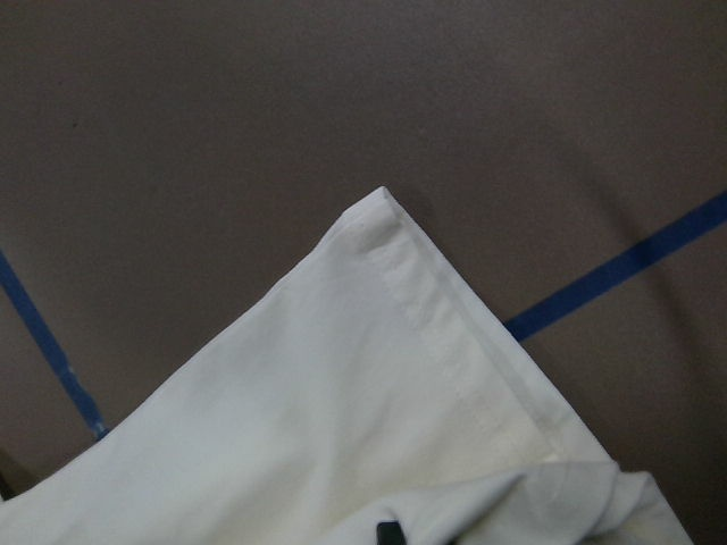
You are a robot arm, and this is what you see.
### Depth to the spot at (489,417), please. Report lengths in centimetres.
It's about 21cm away.

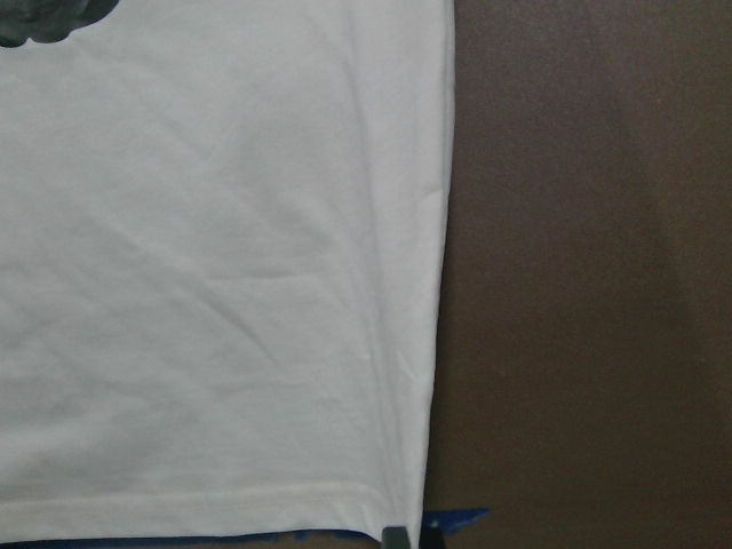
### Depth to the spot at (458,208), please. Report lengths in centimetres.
It's about 22cm away.

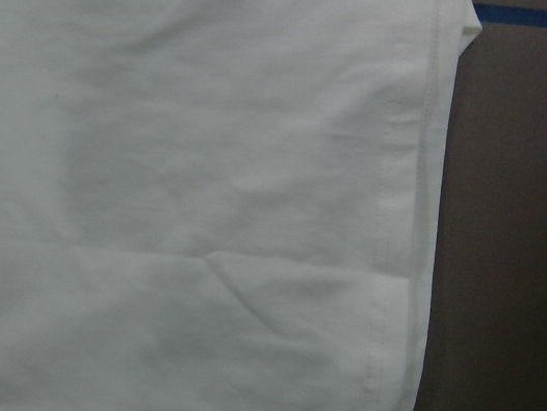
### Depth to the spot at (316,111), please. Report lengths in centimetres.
It's about 27cm away.

